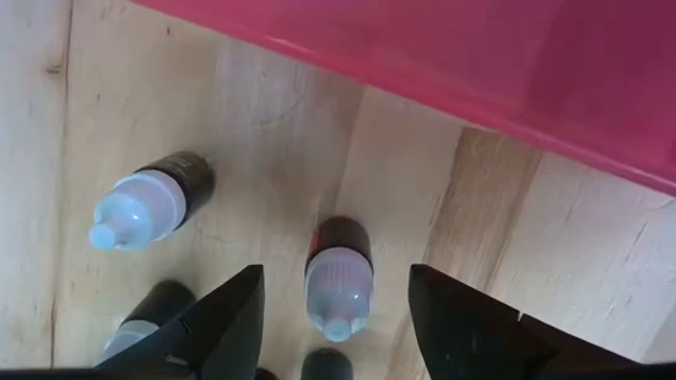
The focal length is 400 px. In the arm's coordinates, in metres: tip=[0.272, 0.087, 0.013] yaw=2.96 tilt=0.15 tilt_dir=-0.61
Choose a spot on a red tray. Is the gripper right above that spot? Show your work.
Red tray: pixel (569, 72)
Going straight down, the gripper lands at: (345, 286)
Offset right in the picture ≈ 0.058 m
Offset up in the picture ≈ 0.056 m
Picture right, in the arm's axes = (cos(yaw), sin(yaw)) = (cos(2.96), sin(2.96)) = (-0.984, 0.181)
Picture up, in the arm's axes = (-sin(yaw), cos(yaw)) = (-0.181, -0.984)
Move = offset right · picture right + offset up · picture up = 0.058 · (-0.984, 0.181) + 0.056 · (-0.181, -0.984) = (-0.067, -0.045) m
New position = tip + move = (0.272, 0.087) + (-0.067, -0.045) = (0.205, 0.042) m
Length of the move = √((-0.067)² + (-0.045)²) = 0.081 m
Lined up (within 0.02 m)? 0.081 ≥ 0.02, so no
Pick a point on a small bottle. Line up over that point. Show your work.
Small bottle: pixel (155, 197)
Going straight down, the gripper lands at: (345, 286)
Offset right in the picture ≈ -0.045 m
Offset up in the picture ≈ 0.027 m
Picture right, in the arm's axes = (cos(yaw), sin(yaw)) = (cos(2.96), sin(2.96)) = (-0.984, 0.181)
Picture up, in the arm's axes = (-sin(yaw), cos(yaw)) = (-0.181, -0.984)
Move = offset right · picture right + offset up · picture up = -0.045 · (-0.984, 0.181) + 0.027 · (-0.181, -0.984) = (0.039, -0.035) m
New position = tip + move = (0.272, 0.087) + (0.039, -0.035) = (0.311, 0.052) m
Length of the move = √(0.039² + (-0.035)²) = 0.052 m
Lined up before the move (within 0.02 m)? 0.052 ≥ 0.02, so no
